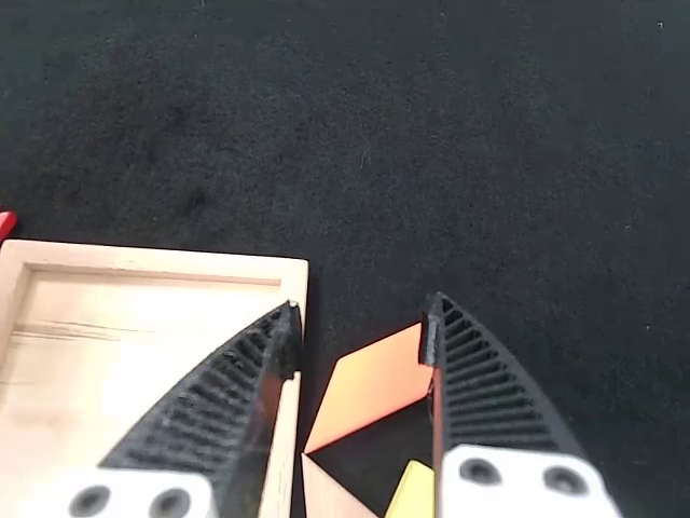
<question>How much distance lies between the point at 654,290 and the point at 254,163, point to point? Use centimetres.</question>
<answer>18.5</answer>
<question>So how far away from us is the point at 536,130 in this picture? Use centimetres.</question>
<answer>24.5</answer>
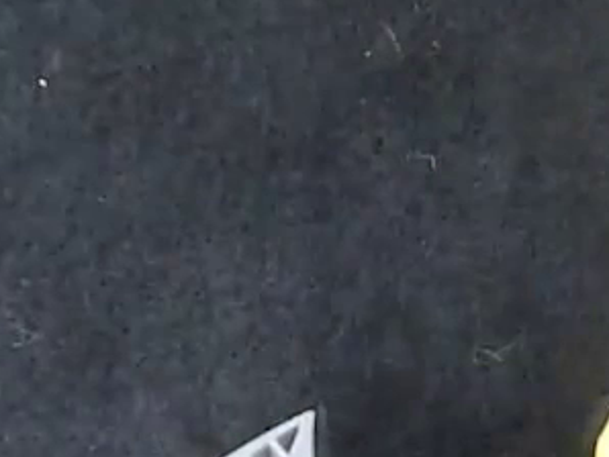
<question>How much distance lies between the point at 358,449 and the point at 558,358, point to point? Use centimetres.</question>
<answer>3.1</answer>
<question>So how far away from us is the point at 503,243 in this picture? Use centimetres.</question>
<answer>13.1</answer>
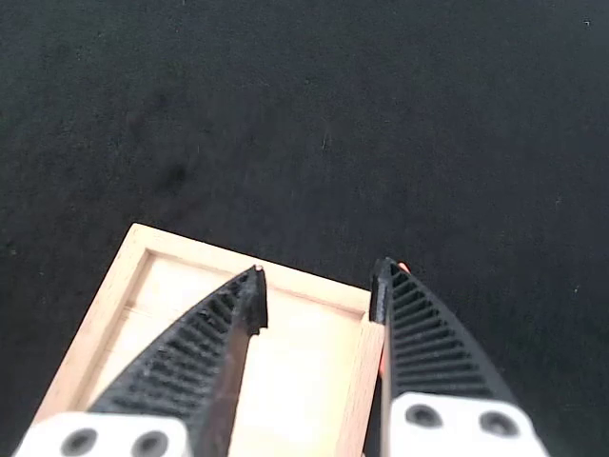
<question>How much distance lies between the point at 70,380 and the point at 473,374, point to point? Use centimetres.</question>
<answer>15.0</answer>
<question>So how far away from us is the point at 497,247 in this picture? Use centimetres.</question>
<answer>21.2</answer>
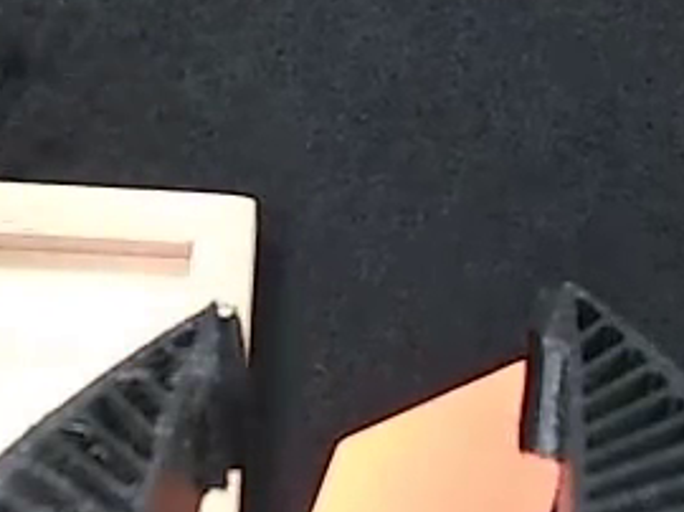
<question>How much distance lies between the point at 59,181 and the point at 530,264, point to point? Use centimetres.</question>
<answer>8.5</answer>
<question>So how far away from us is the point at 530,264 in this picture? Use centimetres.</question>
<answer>20.5</answer>
